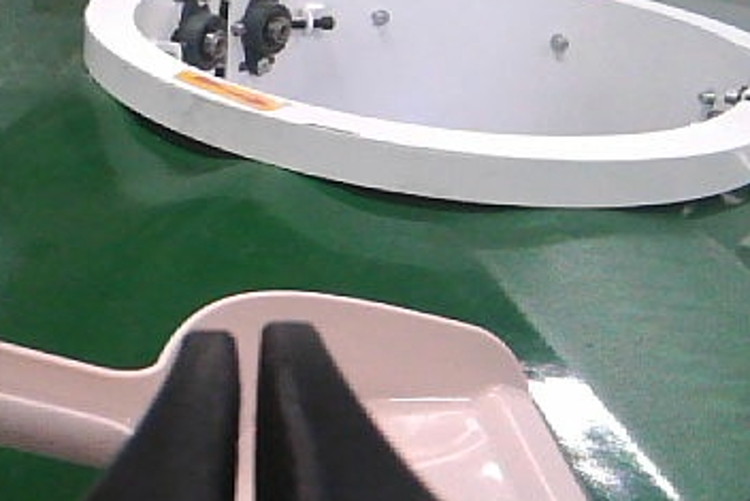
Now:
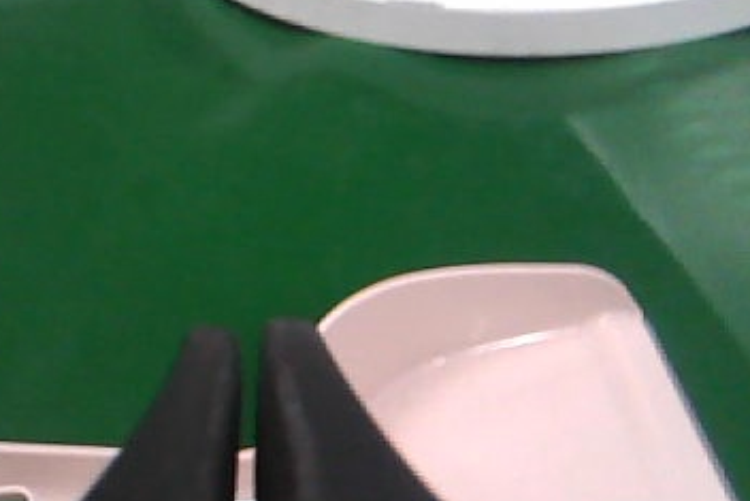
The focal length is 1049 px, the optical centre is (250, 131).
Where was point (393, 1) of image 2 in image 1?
[311, 127]
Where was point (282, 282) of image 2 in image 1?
[169, 332]
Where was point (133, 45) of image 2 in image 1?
[49, 143]
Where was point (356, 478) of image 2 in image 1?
on the gripper
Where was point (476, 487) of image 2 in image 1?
out of view
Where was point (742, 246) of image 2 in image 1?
[632, 360]
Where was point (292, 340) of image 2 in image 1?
on the gripper
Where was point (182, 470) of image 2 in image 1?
on the gripper
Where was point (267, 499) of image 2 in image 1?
on the gripper
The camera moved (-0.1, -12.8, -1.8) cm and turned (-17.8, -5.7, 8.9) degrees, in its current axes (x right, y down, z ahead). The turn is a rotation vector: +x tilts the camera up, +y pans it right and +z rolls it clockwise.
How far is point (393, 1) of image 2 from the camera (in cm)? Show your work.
In image 1: (311, 127)
Lens distortion: small
Without the rotation = (311, 127) rotated by (17.8, 5.7, -8.9) degrees = (395, -230)
Shift in y = -230 − 1 = -231 px
Pixels from centre = -230 − 131 = -361 px
Depth = (focal length × move down − pixels from centre × move ahead) ÷ shift = (1049 × (-12.8) − (-361) × (-1.8)) ÷ (-231) = (-13427.2 − 649.8) ÷ (-231) = -14077 ÷ (-231) = 60.9 cm
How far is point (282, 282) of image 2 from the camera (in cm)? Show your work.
In image 1: (169, 332)
Lens distortion: small
Without the rotation = (169, 332) rotated by (17.8, 5.7, -8.9) degrees = (281, 6)
Shift in y = 6 − 282 = -276 px
Pixels from centre = 6 − 131 = -125 px
Depth = (focal length × move down − pixels from centre × move ahead) ÷ shift = (1049 × (-12.8) − (-125) × (-1.8)) ÷ (-276) = (-13427.2 − 225) ÷ (-276) = -13652.2 ÷ (-276) = 49.5 cm
